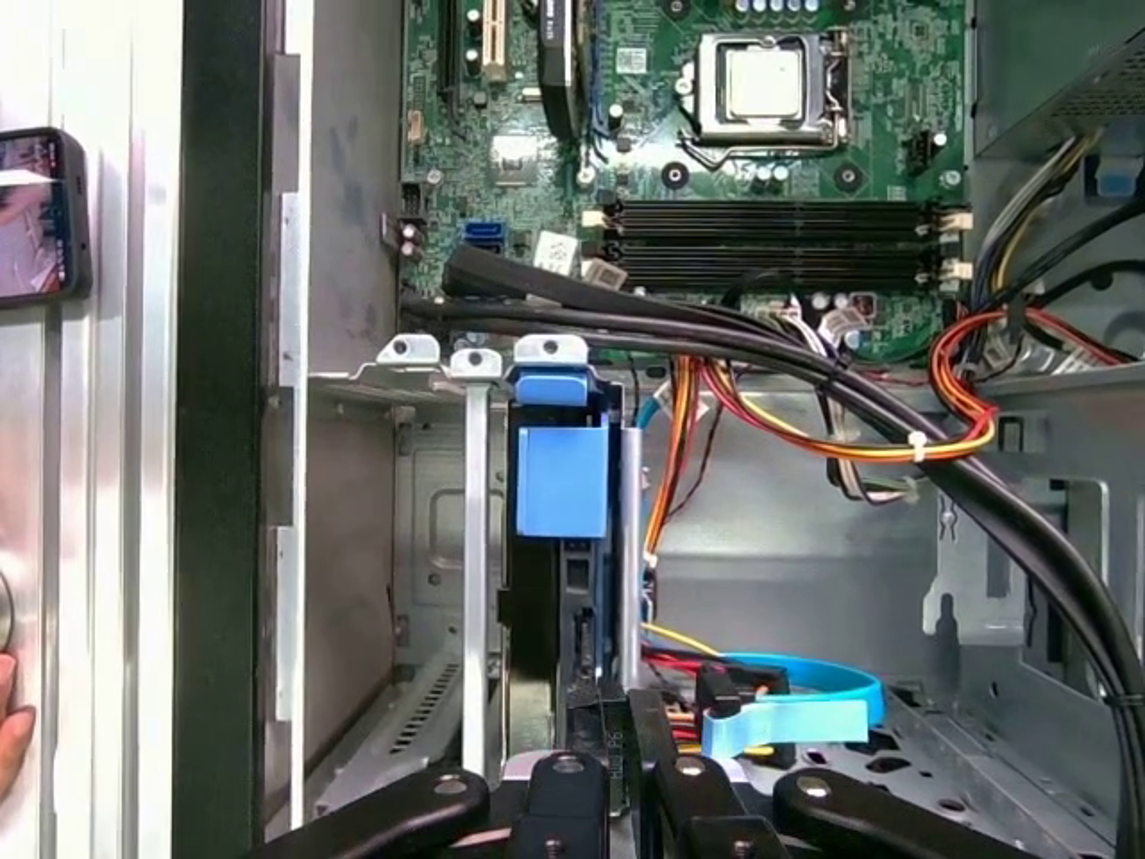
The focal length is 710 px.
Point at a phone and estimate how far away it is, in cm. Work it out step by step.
Location: (45, 242)
Edge pixels: (46, 129), (46, 301)
Size in pixels = 301 - 129 = 172 px
Physical size ≈ 7.9 cm
Distance = focal length × physical size / size in pixels = 710 × 7.9 / 172 = 32.6 cm
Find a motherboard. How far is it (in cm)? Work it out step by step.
Location: (757, 153)
Edge pixels: (403, 181), (963, 181)
Size in pixels = 963 - 403 = 560 px
Physical size ≈ 24.3 cm
Distance = focal length × physical size / size in pixels = 710 × 24.3 / 560 = 30.8 cm
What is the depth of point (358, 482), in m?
0.27
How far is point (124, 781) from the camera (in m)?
0.34
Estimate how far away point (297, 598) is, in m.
0.16
